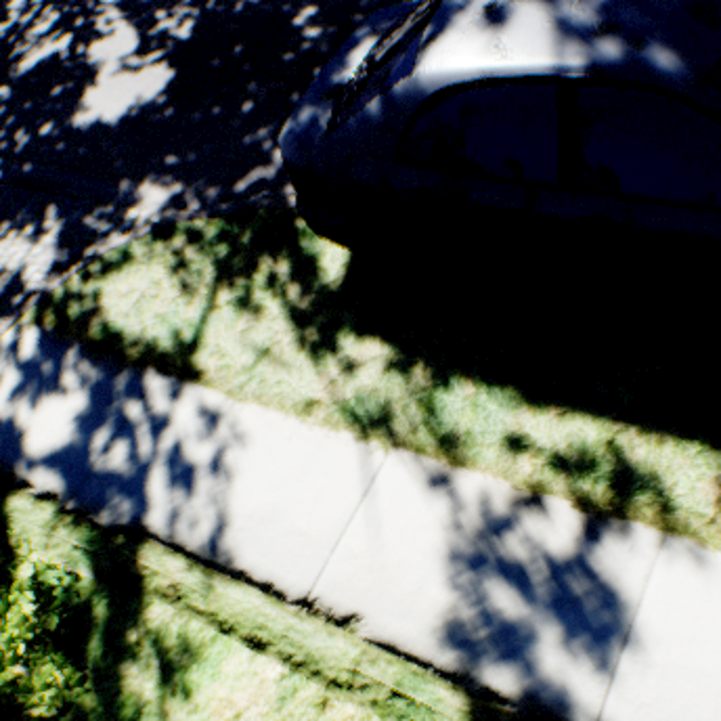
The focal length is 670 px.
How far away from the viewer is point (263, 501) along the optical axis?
175 inches

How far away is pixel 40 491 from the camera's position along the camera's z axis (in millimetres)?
5234

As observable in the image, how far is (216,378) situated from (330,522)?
5.54 feet

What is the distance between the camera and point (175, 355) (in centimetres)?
563

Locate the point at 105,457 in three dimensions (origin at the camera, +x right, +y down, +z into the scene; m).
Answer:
(-1.91, 0.78, 5.21)

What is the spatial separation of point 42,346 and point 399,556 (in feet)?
13.4

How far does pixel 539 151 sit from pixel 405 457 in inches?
75.2

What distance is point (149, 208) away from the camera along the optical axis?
23.7 ft

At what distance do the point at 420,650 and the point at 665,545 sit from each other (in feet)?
4.73

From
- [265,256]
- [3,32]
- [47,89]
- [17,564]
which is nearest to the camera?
[17,564]

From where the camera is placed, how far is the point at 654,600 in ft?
10.4

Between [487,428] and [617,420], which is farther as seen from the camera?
[487,428]

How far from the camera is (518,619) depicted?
3363mm

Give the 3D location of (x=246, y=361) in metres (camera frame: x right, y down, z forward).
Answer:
(-0.86, 0.05, 5.30)

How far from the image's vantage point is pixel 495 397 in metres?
4.29

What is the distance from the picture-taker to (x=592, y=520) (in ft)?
11.7

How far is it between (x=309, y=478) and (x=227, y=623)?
1051 mm

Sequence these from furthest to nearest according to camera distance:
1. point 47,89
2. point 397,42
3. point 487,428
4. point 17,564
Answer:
point 47,89 > point 17,564 > point 397,42 > point 487,428

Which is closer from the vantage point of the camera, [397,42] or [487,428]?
[487,428]

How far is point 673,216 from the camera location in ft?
11.3

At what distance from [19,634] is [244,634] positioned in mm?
1749

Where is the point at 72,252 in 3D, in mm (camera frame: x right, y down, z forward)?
(-2805, -973, 7198)
